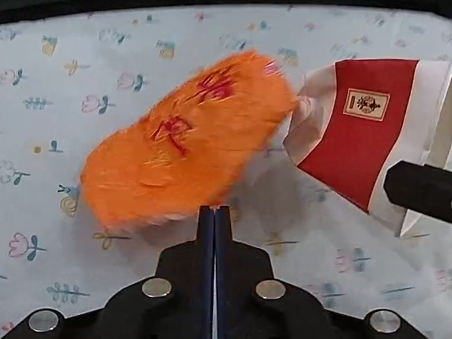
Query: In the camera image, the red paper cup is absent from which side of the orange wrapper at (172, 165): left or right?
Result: Left.
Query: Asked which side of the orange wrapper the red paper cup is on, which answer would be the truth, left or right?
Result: Right.
